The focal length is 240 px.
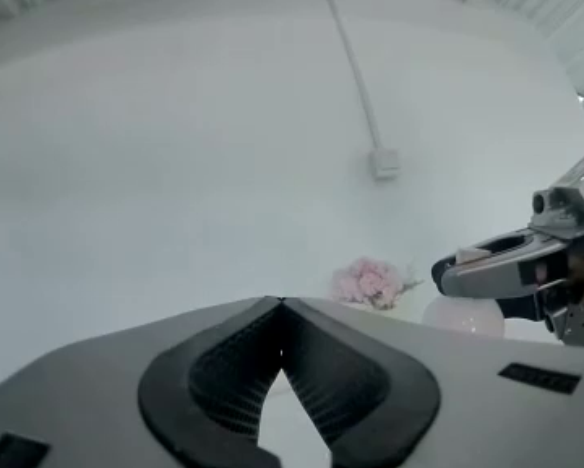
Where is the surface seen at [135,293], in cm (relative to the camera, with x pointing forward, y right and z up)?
(64.8, -44.5, -19.0)

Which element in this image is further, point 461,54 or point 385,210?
point 461,54

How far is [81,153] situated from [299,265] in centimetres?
81.9

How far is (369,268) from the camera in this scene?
1.767 feet

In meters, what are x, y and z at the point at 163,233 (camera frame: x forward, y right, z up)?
(0.668, -0.373, -0.009)

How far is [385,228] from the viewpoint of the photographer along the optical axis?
73.8cm

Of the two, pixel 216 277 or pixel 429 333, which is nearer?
pixel 429 333

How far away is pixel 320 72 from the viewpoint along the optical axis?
76.1cm

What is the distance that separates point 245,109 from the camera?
0.720 m

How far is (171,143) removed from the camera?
2.250ft

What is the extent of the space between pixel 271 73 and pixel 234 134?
0.278 metres

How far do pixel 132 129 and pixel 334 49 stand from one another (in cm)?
82.5

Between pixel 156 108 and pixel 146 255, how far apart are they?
49.3cm

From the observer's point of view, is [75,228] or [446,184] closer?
[75,228]

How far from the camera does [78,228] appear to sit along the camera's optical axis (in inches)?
25.07

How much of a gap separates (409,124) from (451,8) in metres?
1.030

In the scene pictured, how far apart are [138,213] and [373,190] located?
2.387ft

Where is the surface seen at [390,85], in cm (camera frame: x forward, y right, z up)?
(78.7, 38.9, 55.1)

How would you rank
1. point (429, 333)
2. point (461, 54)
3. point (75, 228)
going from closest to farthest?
point (429, 333) < point (75, 228) < point (461, 54)

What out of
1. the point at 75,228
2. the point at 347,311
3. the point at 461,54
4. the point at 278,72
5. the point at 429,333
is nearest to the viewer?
the point at 429,333

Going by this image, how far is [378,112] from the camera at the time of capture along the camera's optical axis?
0.770 meters

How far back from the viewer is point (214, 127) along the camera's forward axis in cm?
70.5

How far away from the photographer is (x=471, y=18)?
913 millimetres
